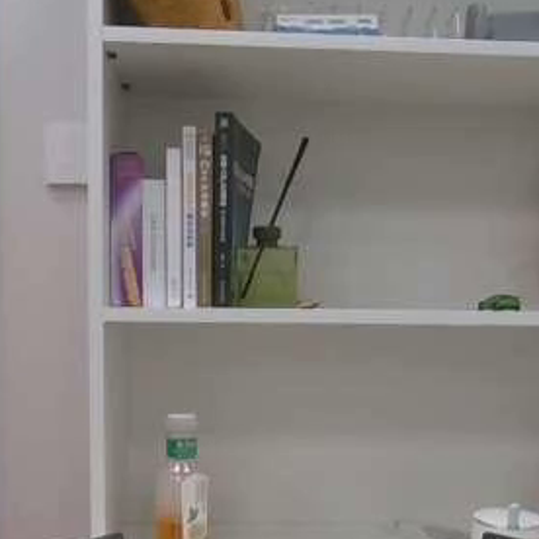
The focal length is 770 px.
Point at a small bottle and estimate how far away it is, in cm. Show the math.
Location: (180, 483)
Endpoints: (157, 492), (206, 492)
Span in the image = 206 - 157 = 49 px
True span ≈ 6.4 cm
Depth = focal length × true span / span in the image = 770 × 6.4 / 49 = 100.6 cm
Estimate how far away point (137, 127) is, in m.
1.176
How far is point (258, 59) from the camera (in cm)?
100.0
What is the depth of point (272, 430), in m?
1.232
